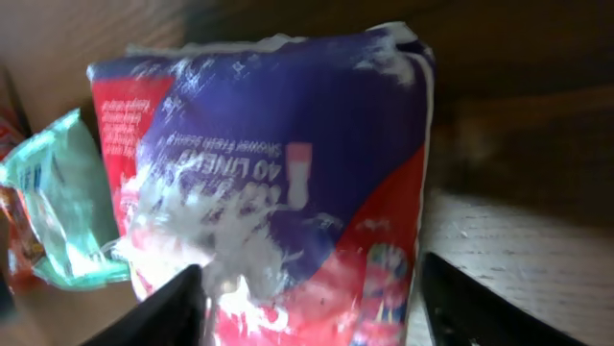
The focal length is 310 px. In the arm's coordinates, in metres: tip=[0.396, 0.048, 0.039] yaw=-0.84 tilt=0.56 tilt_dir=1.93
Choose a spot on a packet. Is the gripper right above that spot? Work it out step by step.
Packet: pixel (265, 133)
Going straight down, the gripper lands at: (303, 286)
Offset right in the image ≈ -0.006 m
Offset up in the image ≈ 0.047 m
Image right, in the arm's axes = (cos(yaw), sin(yaw)) = (cos(-0.84), sin(-0.84)) = (0.667, -0.745)
Image up, in the arm's axes = (-sin(yaw), cos(yaw)) = (0.745, 0.667)
Move = offset right × image right + offset up × image up = -0.006 × (0.667, -0.745) + 0.047 × (0.745, 0.667) = (0.031, 0.036) m
Target = tip + move = (0.396, 0.048) + (0.031, 0.036) = (0.427, 0.084) m
Distance to move = √(0.031² + 0.036²) = 0.048 m
Lined up (within 0.02 m)? 0.048 ≥ 0.02, so no
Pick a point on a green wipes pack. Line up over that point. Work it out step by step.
Green wipes pack: pixel (52, 168)
Going straight down, the gripper lands at: (303, 286)
Offset right in the image ≈ -0.200 m
Offset up in the image ≈ 0.010 m
Image right, in the arm's axes = (cos(yaw), sin(yaw)) = (cos(-0.84), sin(-0.84)) = (0.667, -0.745)
Image up, in the arm's axes = (-sin(yaw), cos(yaw)) = (0.745, 0.667)
Move = offset right × image right + offset up × image up = -0.200 × (0.667, -0.745) + 0.010 × (0.745, 0.667) = (-0.126, 0.156) m
Target = tip + move = (0.396, 0.048) + (-0.126, 0.156) = (0.270, 0.204) m
Distance to move = √((-0.126)² + 0.156²) = 0.201 m
Lined up to begin with (within 0.02 m)? 0.201 ≥ 0.02, so no
